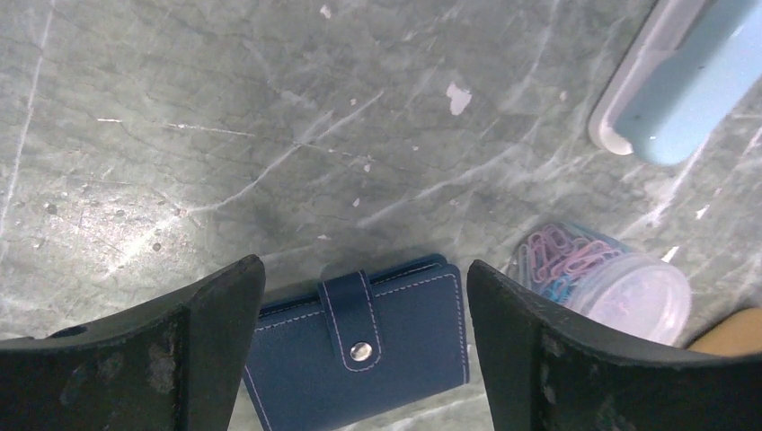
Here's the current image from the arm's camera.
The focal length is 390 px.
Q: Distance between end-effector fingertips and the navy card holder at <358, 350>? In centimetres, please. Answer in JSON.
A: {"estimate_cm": 5}
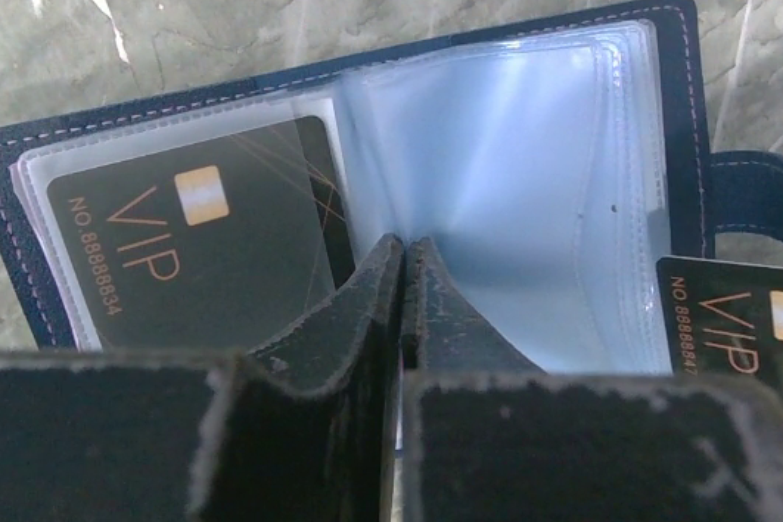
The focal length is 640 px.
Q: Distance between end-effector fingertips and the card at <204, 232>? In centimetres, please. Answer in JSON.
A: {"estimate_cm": 5}
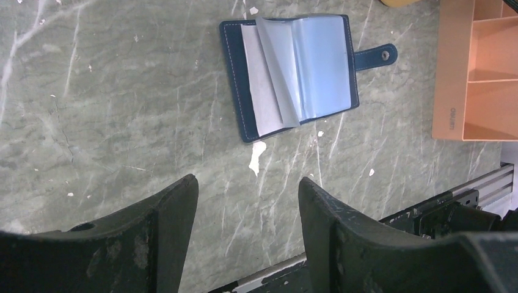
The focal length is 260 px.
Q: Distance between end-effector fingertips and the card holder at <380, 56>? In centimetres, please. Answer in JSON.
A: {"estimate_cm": 22}
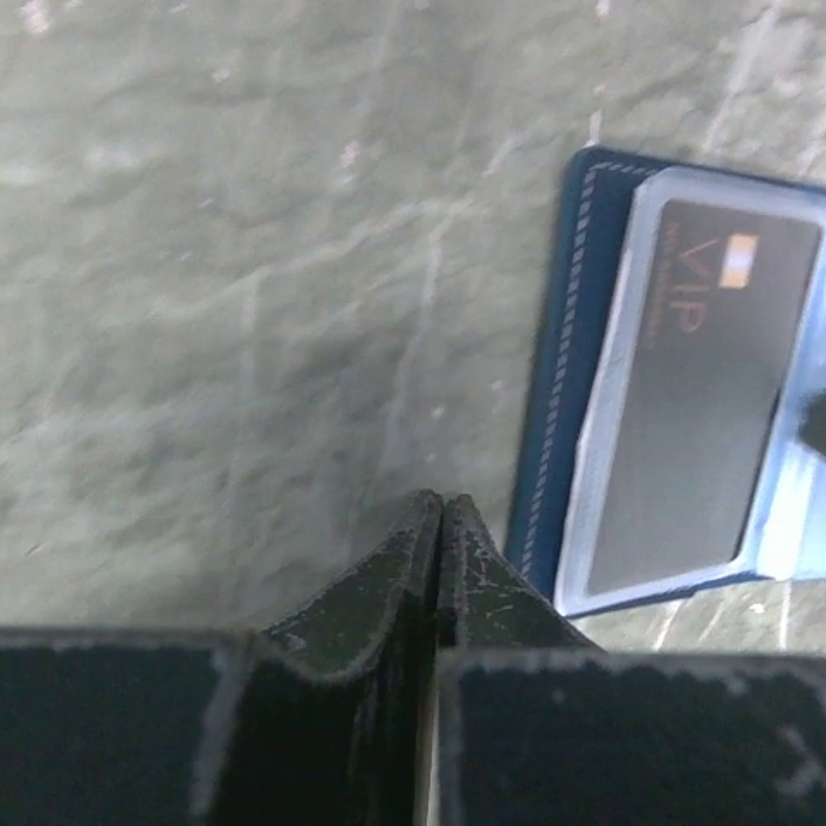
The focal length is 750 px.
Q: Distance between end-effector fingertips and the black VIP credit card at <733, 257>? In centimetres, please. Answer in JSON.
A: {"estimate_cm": 8}
